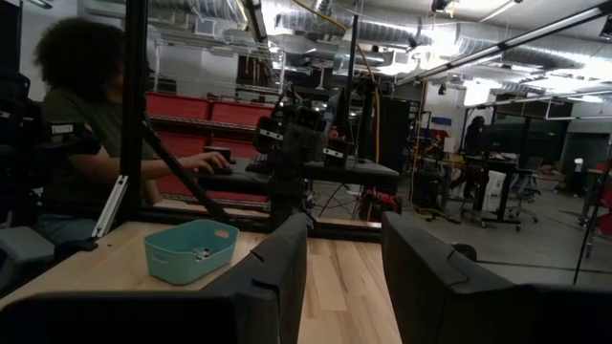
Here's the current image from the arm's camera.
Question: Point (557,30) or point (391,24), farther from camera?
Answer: point (391,24)

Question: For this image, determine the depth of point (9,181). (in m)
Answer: 0.67 metres

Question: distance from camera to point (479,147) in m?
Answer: 4.49 metres

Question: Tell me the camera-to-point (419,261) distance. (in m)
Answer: 0.07 metres

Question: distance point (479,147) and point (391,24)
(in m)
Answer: 2.17 metres

